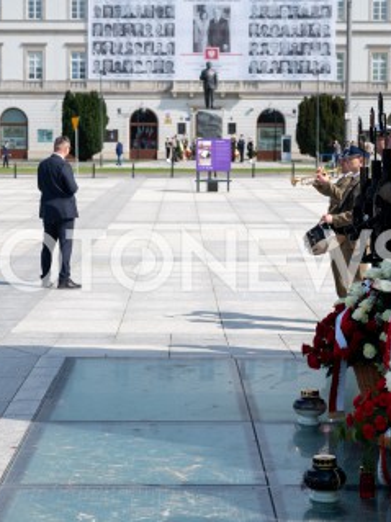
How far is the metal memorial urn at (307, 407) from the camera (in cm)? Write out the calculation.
Edges: (310, 389), (310, 426)
True span ≈ 22.9 cm
Span in pixels = 426 - 389 = 37 px
Focal length ≈ 1290 px
Distance from the camera = focal length × true span / span in pixels = 1290 × 22.9 / 37 = 798.4 cm
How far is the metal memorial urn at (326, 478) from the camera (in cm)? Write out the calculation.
Edges: (323, 453), (323, 503)
True span ≈ 24.4 cm
Span in pixels = 503 - 453 = 50 px
Distance from the camera = focal length × true span / span in pixels = 1290 × 24.4 / 50 = 629.5 cm
